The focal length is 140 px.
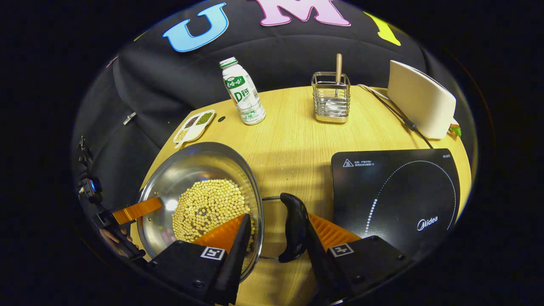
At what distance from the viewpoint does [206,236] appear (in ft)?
0.285

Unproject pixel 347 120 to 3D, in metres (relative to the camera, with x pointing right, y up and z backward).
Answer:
(0.168, 0.094, -0.260)

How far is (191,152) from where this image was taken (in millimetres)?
219

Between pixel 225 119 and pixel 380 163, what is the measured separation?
43.0 centimetres

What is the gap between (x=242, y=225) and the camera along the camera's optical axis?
11.5 cm

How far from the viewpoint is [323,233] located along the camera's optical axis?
0.306ft

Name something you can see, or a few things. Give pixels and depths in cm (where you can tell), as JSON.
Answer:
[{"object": "wooden utensil", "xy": [331, 100], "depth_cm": 24.0}, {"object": "steel pot", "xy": [191, 165], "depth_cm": 23.1}, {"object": "white box", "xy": [420, 100]}, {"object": "black induction cooktop", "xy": [395, 191]}, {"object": "table", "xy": [293, 140], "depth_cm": 27.9}, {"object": "drink bottle", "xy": [244, 91], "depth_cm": 26.6}]

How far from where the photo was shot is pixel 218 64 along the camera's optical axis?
1.422 feet

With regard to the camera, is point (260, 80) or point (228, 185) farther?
point (260, 80)

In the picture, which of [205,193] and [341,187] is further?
[205,193]

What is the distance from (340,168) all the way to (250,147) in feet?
0.664

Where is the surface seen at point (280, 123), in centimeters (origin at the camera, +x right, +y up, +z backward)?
(2.1, 9.4, -32.4)

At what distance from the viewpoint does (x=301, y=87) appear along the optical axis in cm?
41.6

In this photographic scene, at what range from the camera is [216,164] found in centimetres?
22.2

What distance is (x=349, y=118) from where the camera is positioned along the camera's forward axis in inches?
10.76

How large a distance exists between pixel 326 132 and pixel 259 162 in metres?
0.157

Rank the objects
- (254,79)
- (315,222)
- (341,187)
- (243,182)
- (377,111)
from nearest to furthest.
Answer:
(315,222) < (341,187) < (243,182) < (377,111) < (254,79)

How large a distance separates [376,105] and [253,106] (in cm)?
35.1
